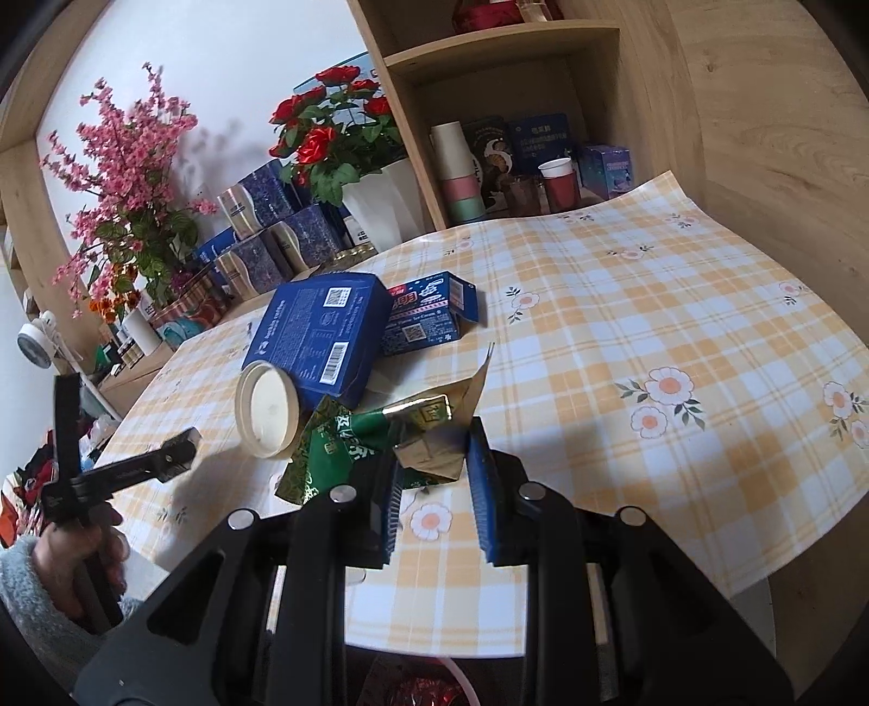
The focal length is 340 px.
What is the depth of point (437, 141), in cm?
50.9
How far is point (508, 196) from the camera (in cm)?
59.6
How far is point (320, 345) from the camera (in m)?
0.290
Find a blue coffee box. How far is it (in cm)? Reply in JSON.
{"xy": [429, 304], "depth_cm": 31.9}
